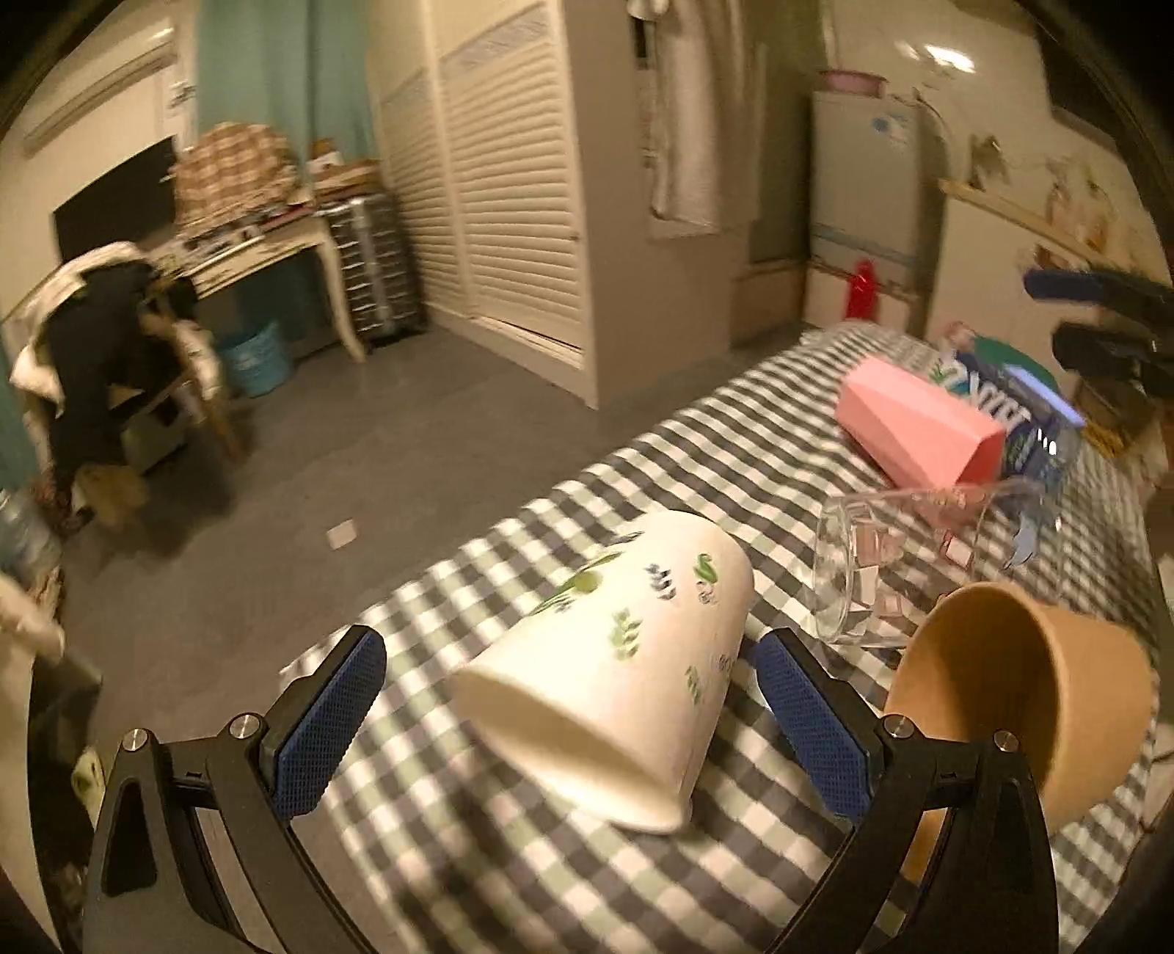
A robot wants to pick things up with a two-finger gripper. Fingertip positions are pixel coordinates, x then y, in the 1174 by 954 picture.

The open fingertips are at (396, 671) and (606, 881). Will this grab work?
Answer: No

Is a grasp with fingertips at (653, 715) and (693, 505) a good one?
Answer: No

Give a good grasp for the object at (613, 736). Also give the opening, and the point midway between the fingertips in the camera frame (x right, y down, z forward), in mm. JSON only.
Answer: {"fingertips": [[535, 597], [765, 700]], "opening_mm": 78, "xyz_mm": [22, 43, 127]}

